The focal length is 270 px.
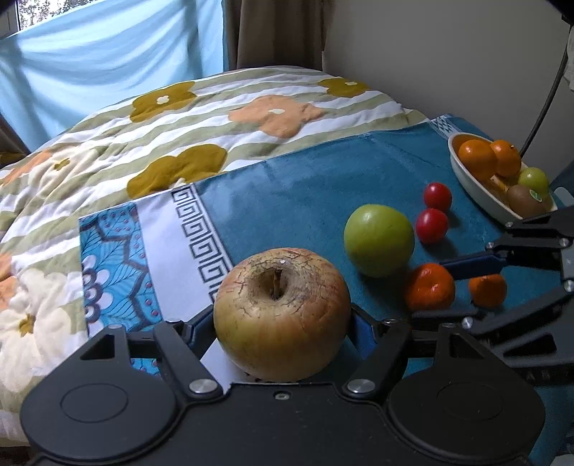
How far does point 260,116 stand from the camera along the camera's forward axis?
2.398 ft

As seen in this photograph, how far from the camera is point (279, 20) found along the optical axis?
1.009m

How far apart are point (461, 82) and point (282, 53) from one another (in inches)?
37.19

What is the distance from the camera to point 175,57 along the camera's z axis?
1051 mm

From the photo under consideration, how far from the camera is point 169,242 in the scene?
0.214 m

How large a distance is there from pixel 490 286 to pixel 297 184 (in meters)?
0.202

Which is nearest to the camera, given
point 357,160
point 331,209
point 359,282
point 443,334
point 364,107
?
point 443,334

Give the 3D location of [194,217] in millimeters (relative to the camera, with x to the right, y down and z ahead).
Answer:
(-80, -29, 232)

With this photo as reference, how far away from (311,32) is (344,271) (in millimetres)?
1489

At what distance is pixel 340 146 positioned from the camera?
0.310 metres

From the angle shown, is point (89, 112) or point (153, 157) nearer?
point (153, 157)

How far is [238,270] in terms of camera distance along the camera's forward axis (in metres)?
0.131

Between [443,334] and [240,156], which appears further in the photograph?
[240,156]

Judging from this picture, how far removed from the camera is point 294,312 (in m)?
0.109

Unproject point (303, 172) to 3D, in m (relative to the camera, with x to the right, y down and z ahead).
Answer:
(0.022, -0.081, 0.275)

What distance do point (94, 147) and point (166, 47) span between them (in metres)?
0.766

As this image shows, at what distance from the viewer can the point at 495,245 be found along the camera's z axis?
144mm

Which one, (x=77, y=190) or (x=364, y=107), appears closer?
(x=77, y=190)

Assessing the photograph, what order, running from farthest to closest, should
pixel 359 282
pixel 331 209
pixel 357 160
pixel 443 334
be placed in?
1. pixel 357 160
2. pixel 331 209
3. pixel 359 282
4. pixel 443 334

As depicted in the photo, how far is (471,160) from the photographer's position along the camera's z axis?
26.0 centimetres

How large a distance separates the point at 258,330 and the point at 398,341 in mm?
57

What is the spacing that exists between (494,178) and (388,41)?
99.2 centimetres

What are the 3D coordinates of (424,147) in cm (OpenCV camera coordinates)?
(20.5, -14.7, 32.7)
